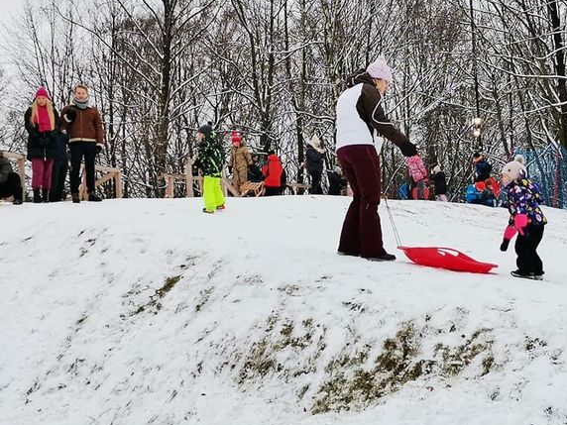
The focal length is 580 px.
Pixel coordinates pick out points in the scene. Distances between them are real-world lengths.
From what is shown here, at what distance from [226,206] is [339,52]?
10.5 meters

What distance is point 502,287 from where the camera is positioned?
449 centimetres

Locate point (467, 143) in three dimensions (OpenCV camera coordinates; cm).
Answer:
(921, -348, 2885)

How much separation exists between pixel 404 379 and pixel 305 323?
3.17ft

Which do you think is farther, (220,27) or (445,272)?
(220,27)

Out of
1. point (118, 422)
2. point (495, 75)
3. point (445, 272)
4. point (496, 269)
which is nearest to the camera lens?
point (118, 422)

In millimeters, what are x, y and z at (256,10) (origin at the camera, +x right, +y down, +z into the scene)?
(-1017, -7546, 21433)

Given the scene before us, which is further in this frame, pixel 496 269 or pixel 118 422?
pixel 496 269

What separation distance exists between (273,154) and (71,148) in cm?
525

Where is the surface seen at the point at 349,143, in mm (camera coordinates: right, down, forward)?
(650, -684, 5671)

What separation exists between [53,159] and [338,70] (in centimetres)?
1103

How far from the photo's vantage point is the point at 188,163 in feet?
46.4

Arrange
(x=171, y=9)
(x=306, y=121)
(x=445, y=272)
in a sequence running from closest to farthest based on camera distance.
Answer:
(x=445, y=272) → (x=171, y=9) → (x=306, y=121)

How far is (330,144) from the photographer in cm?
2365

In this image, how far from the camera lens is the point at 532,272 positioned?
5393mm

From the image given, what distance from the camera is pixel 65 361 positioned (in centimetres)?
490

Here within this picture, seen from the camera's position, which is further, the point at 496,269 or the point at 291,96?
the point at 291,96

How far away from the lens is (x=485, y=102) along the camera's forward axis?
92.7 feet

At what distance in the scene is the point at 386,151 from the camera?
85.2 ft

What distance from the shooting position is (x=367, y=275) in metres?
4.86

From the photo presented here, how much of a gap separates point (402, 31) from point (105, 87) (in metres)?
13.5

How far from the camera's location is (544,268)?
6458mm

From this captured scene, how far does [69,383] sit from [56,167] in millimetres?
7047
